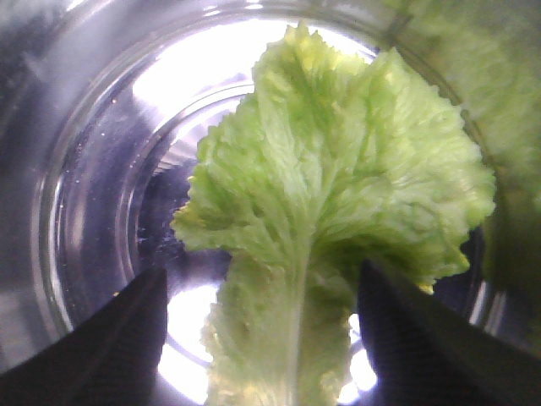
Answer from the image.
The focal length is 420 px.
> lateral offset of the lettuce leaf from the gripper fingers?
Right: 2.3 centimetres.
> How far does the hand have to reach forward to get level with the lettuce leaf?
1.4 centimetres.
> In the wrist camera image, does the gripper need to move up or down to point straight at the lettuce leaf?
Up.
